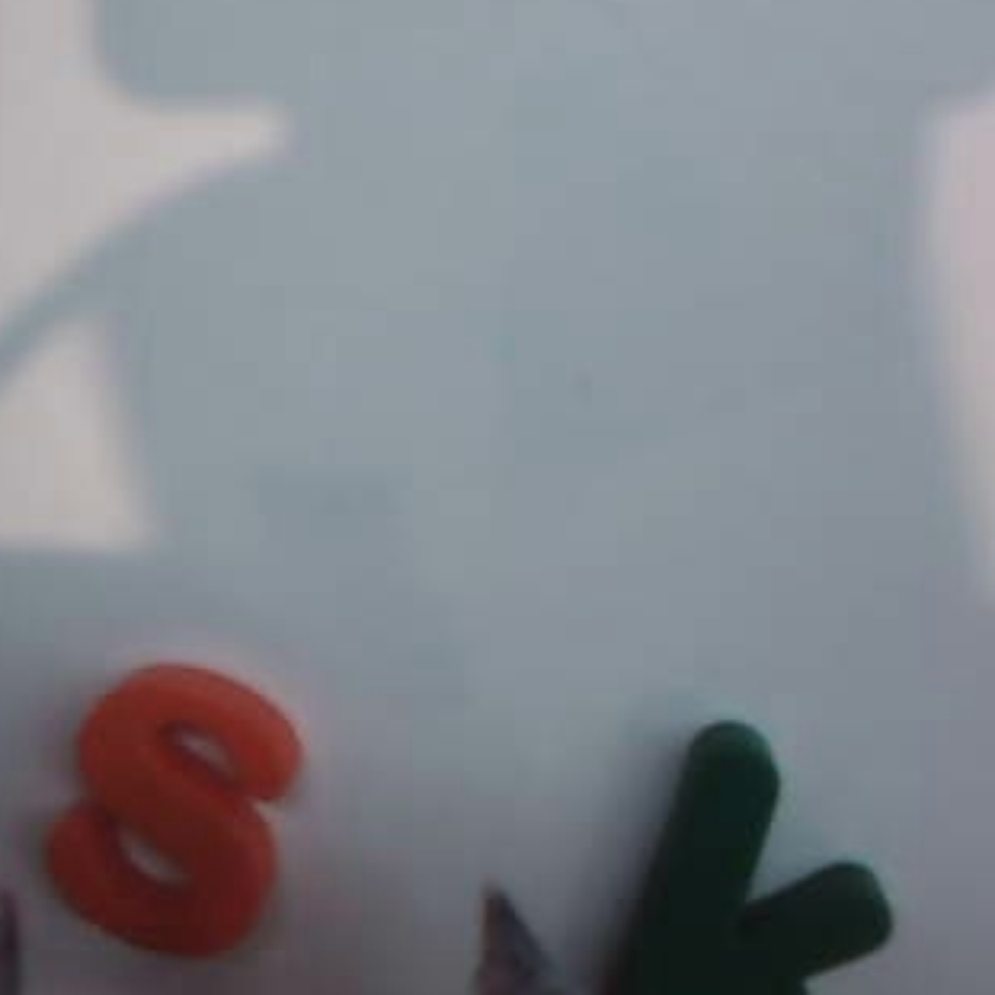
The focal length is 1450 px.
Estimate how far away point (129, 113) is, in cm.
12.5
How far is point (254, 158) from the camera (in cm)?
12.4
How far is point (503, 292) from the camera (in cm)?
12.2
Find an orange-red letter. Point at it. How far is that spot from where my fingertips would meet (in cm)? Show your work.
Where the fingertips would meet: at (243, 923), depth: about 9.6 cm
Orange-red letter: at (158, 791), depth: about 12.4 cm
Forward = object depth - fingertip depth = 12.4 - 9.6 = 2.8 cm
Right of the fingertips: about -1.0 cm
Down from the fingertips: about 0.0 cm
Straight-line distance = sqrt(forward^2 + right^2 + down^2) = sqrt(2.8^2 + (-1.0)^2 + 0.0^2) = 3.0 cm
